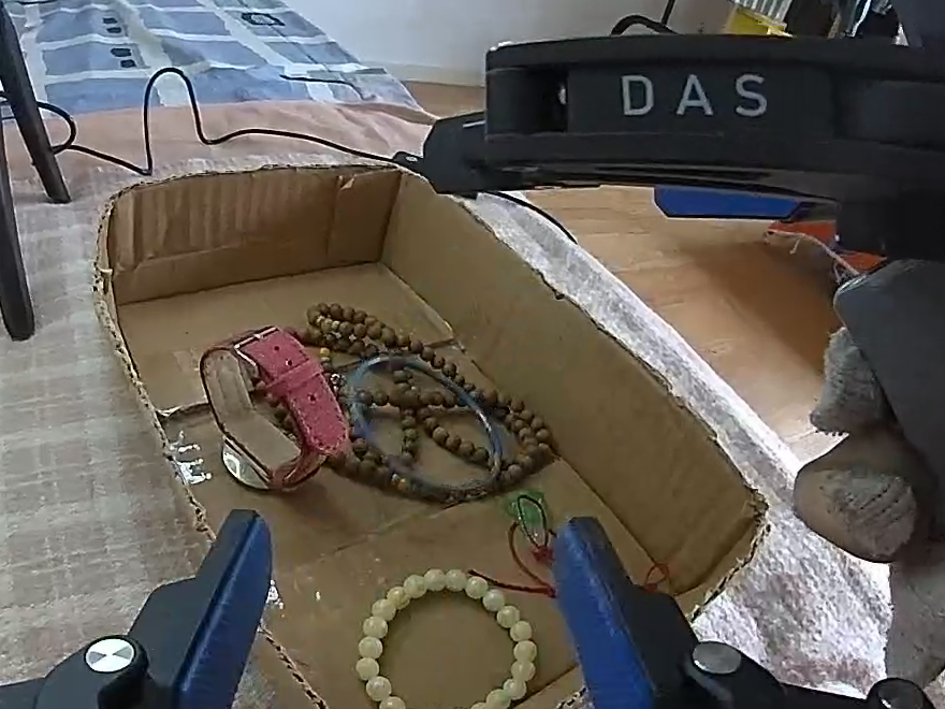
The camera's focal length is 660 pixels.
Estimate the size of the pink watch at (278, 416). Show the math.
Real size ≈ 5.6 cm
Opposite edges: (251, 333), (300, 483)
Apparent size = √((300 - 251)² + (483 - 333)²) = 158 px
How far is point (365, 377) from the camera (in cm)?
29.4
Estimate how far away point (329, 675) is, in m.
0.189
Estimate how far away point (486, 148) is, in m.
0.091
